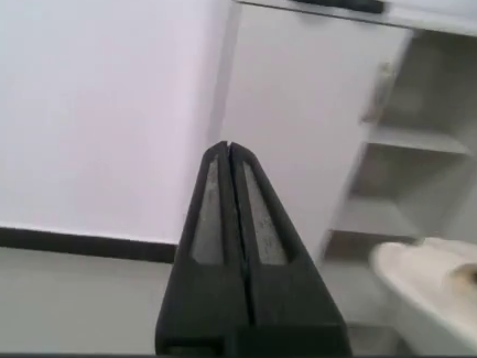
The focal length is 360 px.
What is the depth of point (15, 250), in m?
1.07
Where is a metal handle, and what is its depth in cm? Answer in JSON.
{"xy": [385, 72], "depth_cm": 54.3}
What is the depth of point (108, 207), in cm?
102.4
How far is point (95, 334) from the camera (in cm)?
89.9
